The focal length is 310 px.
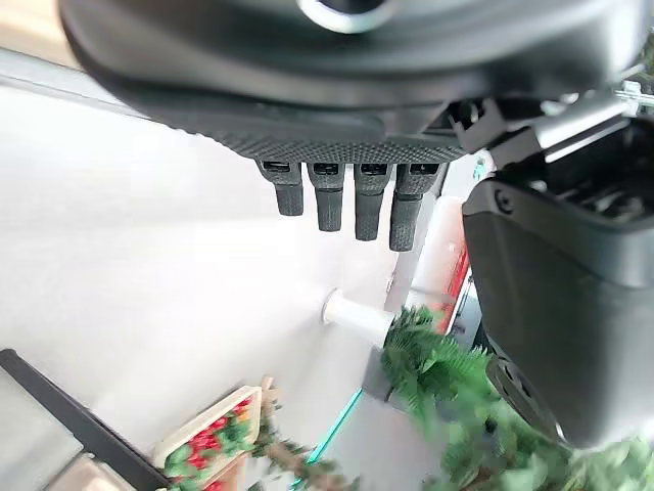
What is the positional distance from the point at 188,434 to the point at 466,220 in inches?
53.69

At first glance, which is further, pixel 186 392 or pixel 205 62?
pixel 186 392

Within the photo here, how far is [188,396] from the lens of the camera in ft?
3.671

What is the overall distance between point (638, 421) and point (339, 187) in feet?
0.408

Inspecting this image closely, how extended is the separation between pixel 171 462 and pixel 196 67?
4.589ft

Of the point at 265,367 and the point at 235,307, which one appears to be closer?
the point at 235,307

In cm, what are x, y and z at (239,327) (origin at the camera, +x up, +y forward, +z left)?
(-29.0, 126.2, 41.8)

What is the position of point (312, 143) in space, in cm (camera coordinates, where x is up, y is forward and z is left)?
(3.0, 8.2, 0.8)

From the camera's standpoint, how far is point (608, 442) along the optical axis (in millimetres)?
64

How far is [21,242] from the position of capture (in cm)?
58.7

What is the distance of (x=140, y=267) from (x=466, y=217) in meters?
0.928

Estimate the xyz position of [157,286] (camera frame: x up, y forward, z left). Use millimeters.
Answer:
(-86, 874, 518)

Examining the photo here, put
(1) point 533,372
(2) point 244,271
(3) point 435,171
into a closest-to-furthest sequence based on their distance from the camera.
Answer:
(1) point 533,372 → (3) point 435,171 → (2) point 244,271

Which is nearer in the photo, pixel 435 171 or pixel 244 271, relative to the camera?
pixel 435 171

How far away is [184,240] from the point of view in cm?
90.7

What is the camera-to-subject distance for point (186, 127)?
0.211ft

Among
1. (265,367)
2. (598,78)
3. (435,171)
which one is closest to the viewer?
(598,78)

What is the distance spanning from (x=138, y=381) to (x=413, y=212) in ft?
3.480

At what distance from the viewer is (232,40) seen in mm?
46

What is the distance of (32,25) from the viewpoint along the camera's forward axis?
0.167 metres

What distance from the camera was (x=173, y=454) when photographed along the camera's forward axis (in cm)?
108.4

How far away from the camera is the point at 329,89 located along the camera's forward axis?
51 millimetres

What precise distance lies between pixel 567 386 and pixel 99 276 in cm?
90.7
